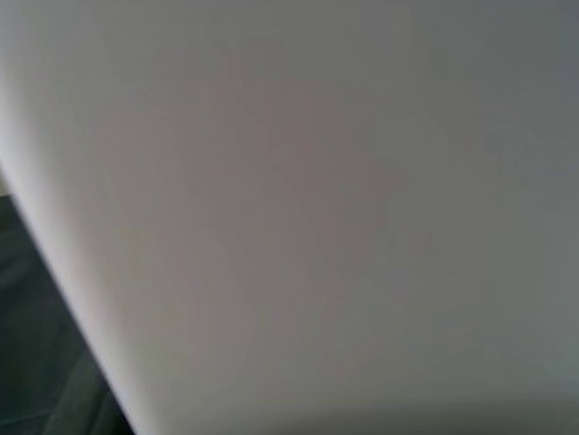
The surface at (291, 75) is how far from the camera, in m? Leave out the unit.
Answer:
0.031
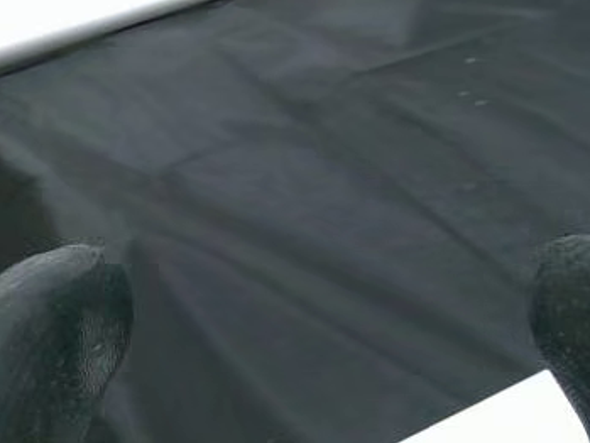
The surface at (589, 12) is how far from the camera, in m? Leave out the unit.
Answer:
0.406
